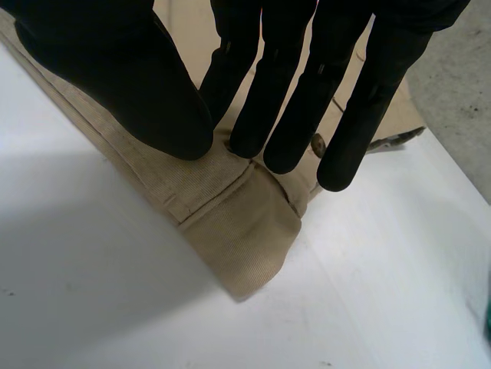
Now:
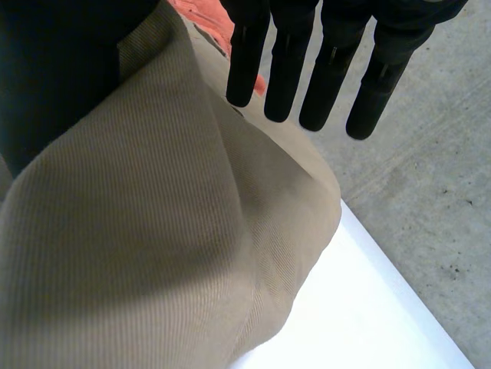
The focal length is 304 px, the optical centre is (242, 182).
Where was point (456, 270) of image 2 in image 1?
[475, 109]
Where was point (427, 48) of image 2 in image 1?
out of view
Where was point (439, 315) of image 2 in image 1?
[453, 151]
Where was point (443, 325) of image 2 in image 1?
[455, 159]
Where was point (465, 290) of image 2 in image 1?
[480, 126]
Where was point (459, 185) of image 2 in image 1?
out of view
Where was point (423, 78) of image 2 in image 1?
out of view
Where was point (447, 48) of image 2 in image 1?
out of view
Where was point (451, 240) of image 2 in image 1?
[475, 81]
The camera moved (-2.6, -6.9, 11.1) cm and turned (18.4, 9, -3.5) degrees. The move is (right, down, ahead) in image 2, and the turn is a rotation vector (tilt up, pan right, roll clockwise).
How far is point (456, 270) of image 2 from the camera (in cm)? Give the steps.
Same point in image 1: (475, 109)
Lens distortion: small
Without the rotation = (475, 109) rotated by (-18.4, -9, 3.5) degrees = (405, 222)
Disparity in x = 405 - 456 = -51 px
Pixels from centre = 405 - 242 = 163 px
Depth = (focal length × move right - pixels from centre × move ahead) / disparity = (304 × (-2.6) - 163 × 11.1) / (-51) = (-790.4 - 1809.3) / (-51) = -2599.7 / (-51) = 51.0 cm
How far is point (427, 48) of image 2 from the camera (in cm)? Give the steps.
Same point in image 1: out of view, so can't triangulate
Estimated depth ≈ 59.6 cm
